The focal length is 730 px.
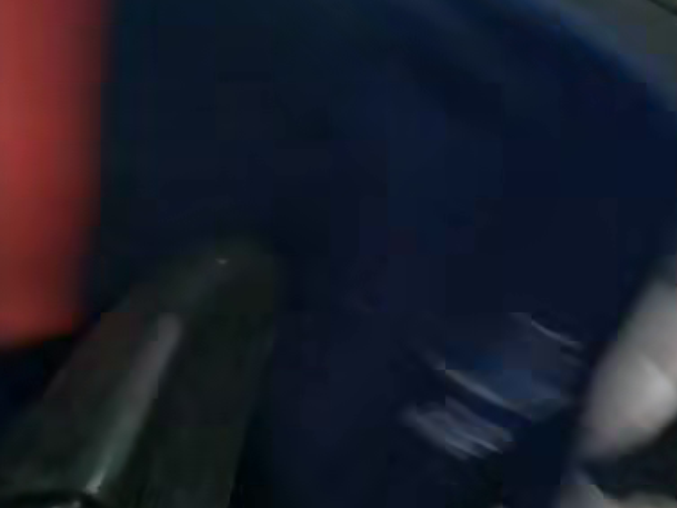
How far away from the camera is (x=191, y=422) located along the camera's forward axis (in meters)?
0.07

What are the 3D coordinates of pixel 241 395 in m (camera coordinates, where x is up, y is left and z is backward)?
(-0.017, 0.012, -0.089)

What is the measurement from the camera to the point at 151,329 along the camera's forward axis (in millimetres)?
74

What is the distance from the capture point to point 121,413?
66 mm

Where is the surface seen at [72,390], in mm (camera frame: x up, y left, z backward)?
(-13, 25, -69)

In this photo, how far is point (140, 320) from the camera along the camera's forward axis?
0.248ft

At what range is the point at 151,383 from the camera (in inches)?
2.71

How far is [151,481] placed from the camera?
67mm

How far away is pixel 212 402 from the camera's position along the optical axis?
3.13 inches

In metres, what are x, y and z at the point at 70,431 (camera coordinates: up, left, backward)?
(-0.016, 0.024, -0.065)

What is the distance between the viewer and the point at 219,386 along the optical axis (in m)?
0.08

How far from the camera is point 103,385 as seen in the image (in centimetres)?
6.8
